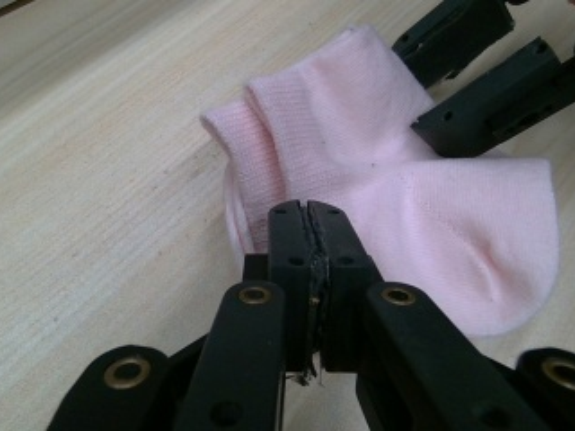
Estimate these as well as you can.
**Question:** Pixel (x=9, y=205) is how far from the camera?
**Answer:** 0.120 m

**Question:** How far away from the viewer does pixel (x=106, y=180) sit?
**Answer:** 0.127 m

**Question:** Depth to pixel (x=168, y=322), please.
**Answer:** 0.112 m

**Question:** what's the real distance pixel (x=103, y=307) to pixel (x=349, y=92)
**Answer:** 0.097 m

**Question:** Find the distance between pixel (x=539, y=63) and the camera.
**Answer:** 0.104 m

